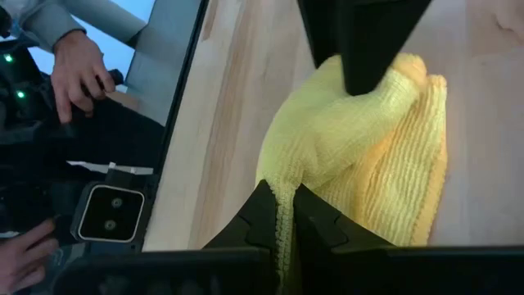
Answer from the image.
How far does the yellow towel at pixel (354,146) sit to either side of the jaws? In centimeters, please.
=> Something like 2.5 centimeters right.
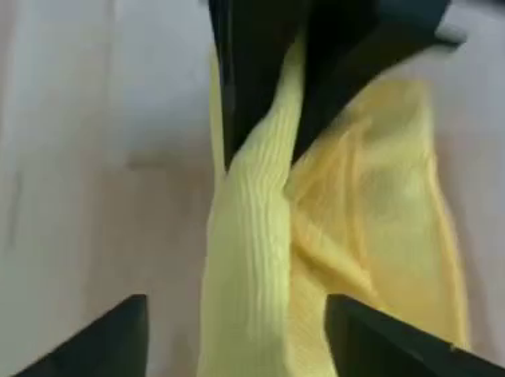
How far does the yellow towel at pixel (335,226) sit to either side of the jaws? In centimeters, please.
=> Something like 3.8 centimeters right.
